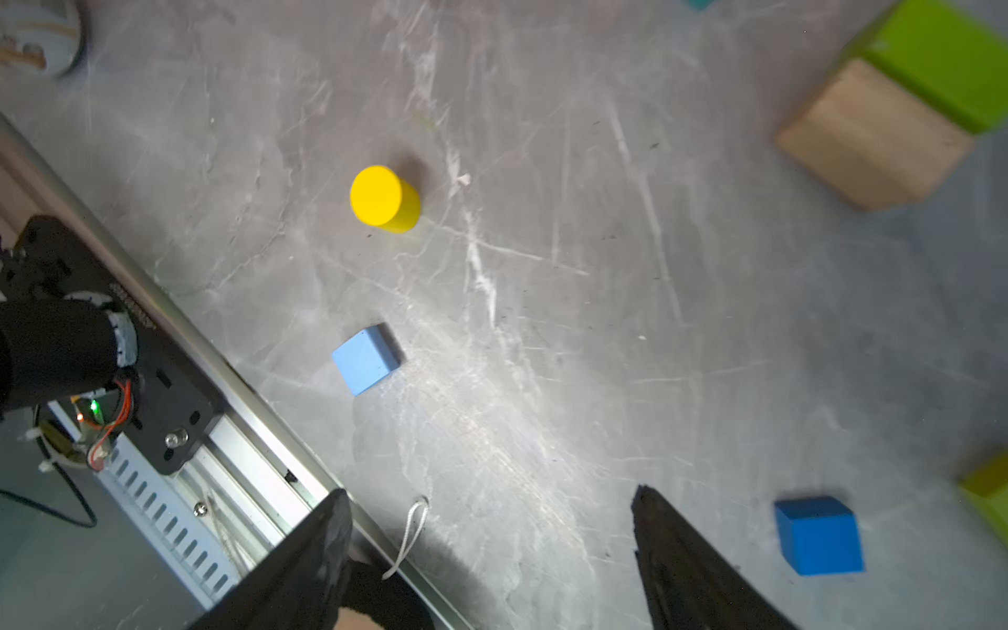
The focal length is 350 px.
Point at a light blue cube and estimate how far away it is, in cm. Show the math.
Pixel: (365, 360)
Edges: (341, 374), (388, 346)
Apparent size = √((388 - 341)² + (374 - 346)²) = 55 px
Real size ≈ 3.2 cm
Depth = focal length × real size / apparent size = 350 × 3.2 / 55 = 20.4 cm
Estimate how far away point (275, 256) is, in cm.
23.9
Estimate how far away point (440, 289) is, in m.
0.22
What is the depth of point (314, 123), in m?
0.23
